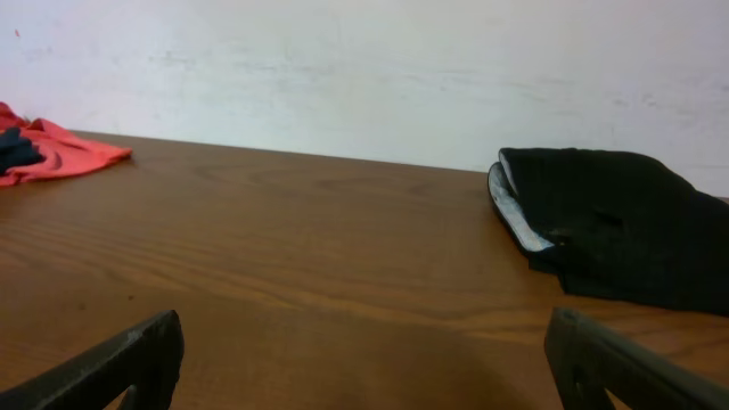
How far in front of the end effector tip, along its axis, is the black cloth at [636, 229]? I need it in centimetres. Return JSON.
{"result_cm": 28.4}
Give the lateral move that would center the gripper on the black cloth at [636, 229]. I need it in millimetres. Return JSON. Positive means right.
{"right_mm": 299}
